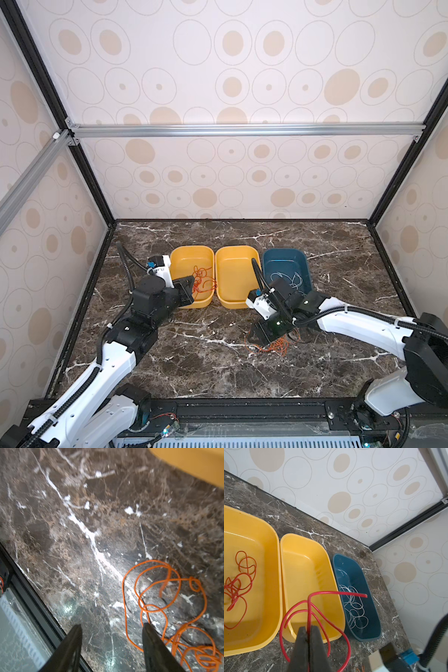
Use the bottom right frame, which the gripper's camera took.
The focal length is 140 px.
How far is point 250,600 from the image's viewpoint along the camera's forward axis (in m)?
0.248

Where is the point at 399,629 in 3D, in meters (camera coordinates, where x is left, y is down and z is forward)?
(-0.269, 0.285, 0.681)

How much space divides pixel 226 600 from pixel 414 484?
2.527ft

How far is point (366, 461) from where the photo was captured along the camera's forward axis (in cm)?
50.5

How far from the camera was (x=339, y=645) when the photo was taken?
382 mm

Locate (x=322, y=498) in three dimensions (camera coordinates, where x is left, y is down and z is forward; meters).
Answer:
(0.062, -0.245, 0.570)

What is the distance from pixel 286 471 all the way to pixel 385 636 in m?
0.671

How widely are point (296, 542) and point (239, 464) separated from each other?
0.999ft

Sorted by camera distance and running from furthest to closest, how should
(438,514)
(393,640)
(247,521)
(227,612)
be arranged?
(438,514), (393,640), (247,521), (227,612)

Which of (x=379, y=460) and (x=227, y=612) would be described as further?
(x=379, y=460)

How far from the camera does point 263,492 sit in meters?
0.424

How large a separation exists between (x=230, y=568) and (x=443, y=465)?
75.1 cm

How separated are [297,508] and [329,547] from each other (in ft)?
0.701

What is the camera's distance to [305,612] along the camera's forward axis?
33.9cm

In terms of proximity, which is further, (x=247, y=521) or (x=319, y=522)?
(x=319, y=522)

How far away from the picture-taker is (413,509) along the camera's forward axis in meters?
0.778

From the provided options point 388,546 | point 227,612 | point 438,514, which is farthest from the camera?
point 388,546

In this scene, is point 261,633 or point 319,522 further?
point 319,522

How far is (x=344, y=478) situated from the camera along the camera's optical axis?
0.530m

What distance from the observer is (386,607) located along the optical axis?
27.03 inches

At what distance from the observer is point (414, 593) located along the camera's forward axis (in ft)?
2.577

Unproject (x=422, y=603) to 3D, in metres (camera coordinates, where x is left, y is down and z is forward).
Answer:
(-0.399, 0.194, 0.758)

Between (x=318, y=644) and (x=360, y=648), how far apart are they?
1.396 ft
